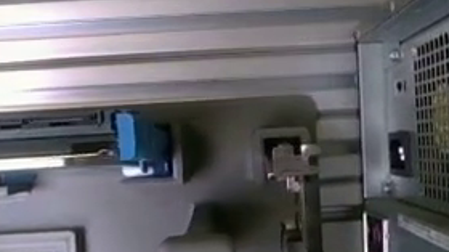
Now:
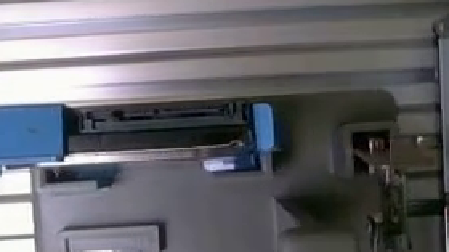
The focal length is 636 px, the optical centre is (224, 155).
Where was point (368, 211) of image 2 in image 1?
[282, 217]
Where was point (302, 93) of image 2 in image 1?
[221, 99]
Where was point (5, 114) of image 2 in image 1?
out of view
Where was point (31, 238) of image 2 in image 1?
out of view
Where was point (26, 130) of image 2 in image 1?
out of view
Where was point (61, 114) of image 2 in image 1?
out of view
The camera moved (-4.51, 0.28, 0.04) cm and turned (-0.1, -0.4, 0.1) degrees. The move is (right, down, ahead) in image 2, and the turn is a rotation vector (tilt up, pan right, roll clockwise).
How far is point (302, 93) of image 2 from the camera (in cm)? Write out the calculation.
Same point in image 1: (221, 99)
Lens distortion: small
Corrected for the turn = (221, 99) rotated by (0.1, 0.4, -0.1) degrees = (225, 98)
Parallax in x = 225 - 302 = -77 px
Pixels from centre = 225 - 224 = 1 px
Depth = (focal length * move right - pixels from centre * move ahead) / parallax = (636 * (-4.51) - 1 * 0.04) / (-77) = (-2868.36 - 0.04) / (-77) = -2868.4 / (-77) = 37.3 cm
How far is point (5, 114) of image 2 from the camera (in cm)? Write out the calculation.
Same point in image 1: out of view, so can't triangulate
Estimated depth ~ 21.9 cm
